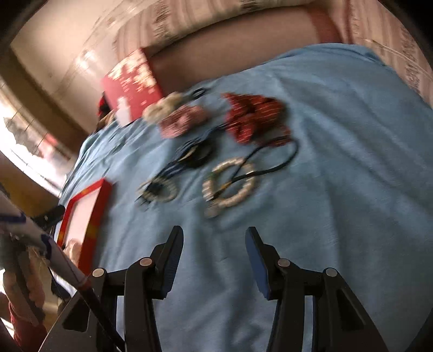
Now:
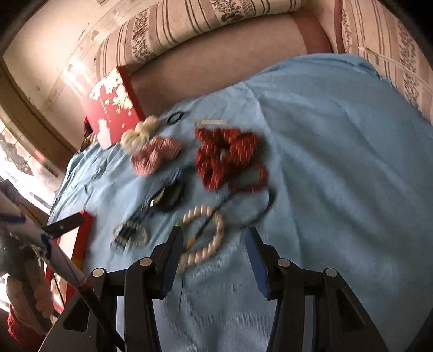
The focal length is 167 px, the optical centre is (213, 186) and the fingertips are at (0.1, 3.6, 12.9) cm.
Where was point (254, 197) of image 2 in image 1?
[280, 148]
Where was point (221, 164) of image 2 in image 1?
[249, 123]
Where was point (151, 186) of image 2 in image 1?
[178, 148]
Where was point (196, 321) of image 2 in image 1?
[228, 266]
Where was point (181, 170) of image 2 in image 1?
[210, 131]
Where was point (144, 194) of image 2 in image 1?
[172, 154]
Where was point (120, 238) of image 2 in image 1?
[147, 194]
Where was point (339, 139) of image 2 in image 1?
[350, 109]
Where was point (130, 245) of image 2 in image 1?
[156, 201]
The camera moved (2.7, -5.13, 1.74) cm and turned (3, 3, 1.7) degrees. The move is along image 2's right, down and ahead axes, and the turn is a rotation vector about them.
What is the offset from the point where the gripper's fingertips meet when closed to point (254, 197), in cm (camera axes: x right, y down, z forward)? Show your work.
Match in image 1: (280, 148)
Lens distortion: too large to triangulate
Depth ≈ 18.4 cm
Right of the camera = (x - centre x) * depth / focal length = (254 - 213) * 18.4 / 167 = 4.5 cm
Down from the camera = (y - centre y) * depth / focal length = (197 - 186) * 18.4 / 167 = 1.2 cm
From the fingertips = (right, down, depth) - fingertips = (4.5, 1.2, 18.4) - (0.1, 3.6, 12.9) = (4.4, -2.4, 5.5) cm
Between the fingers? no
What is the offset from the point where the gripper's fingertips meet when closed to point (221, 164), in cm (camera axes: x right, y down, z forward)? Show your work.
Match in image 1: (249, 123)
Lens distortion: too large to triangulate
Depth ≈ 19.4 cm
Right of the camera = (x - centre x) * depth / focal length = (221 - 213) * 19.4 / 167 = 0.9 cm
Down from the camera = (y - centre y) * depth / focal length = (164 - 186) * 19.4 / 167 = -2.6 cm
From the fingertips = (right, down, depth) - fingertips = (0.9, -2.6, 19.4) - (0.1, 3.6, 12.9) = (0.8, -6.2, 6.5) cm
Between the fingers? no
